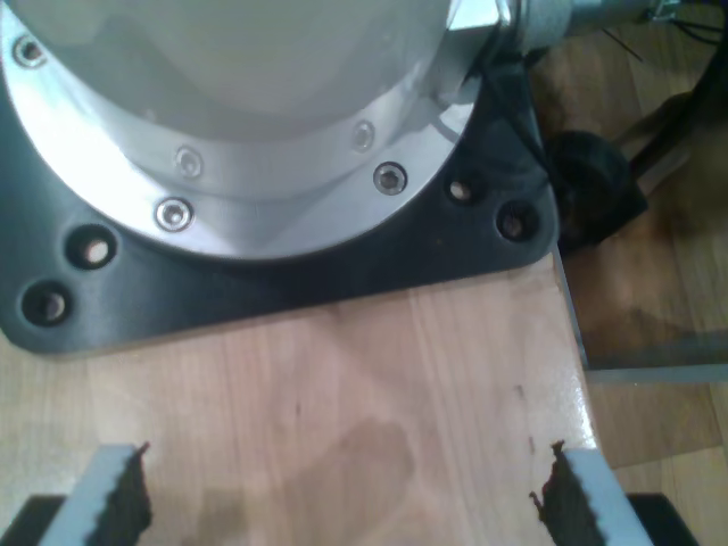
Prompt: Taking 0.5 m as the threshold, is the surface at x=221, y=346 beyond it from the camera? Answer in JSON.
Response: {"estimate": false}

Prompt: Is it the surface at x=451, y=190 or the surface at x=113, y=24 that's closer to the camera? Answer in JSON.
Response: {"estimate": "surface at x=113, y=24"}

Prompt: Tell me how far into the scene the surface at x=108, y=411 sits, measured from the camera. Measure in m. Answer in JSON.
Response: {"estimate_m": 0.177}

